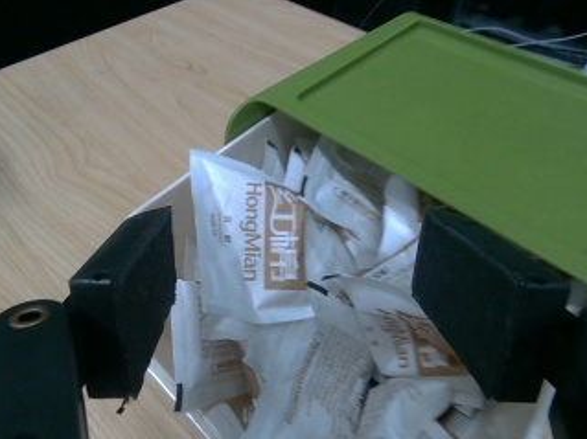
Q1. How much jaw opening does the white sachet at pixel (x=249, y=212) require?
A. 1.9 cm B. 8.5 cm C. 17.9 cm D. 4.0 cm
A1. D

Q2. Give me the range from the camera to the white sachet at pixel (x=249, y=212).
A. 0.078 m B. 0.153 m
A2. B

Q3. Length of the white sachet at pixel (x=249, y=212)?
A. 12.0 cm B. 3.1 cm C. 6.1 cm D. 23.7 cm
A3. C

